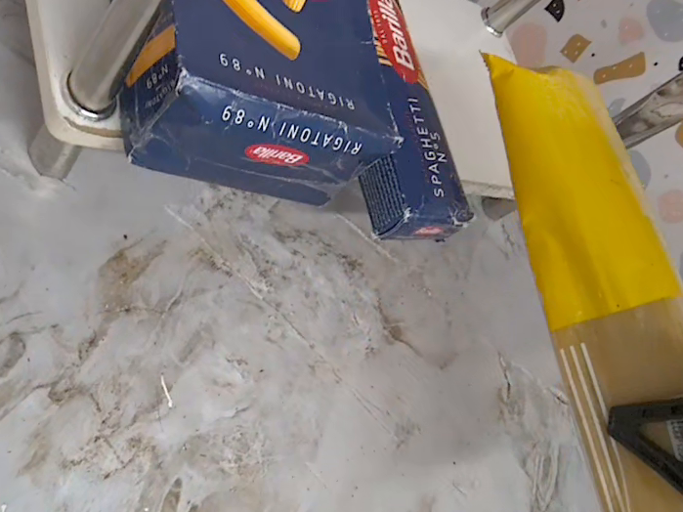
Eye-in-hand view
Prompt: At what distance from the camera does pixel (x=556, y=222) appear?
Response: 15.8 in

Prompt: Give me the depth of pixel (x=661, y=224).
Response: 28.8 in

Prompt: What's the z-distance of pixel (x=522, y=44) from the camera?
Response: 32.4 in

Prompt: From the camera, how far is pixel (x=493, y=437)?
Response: 21.9 in

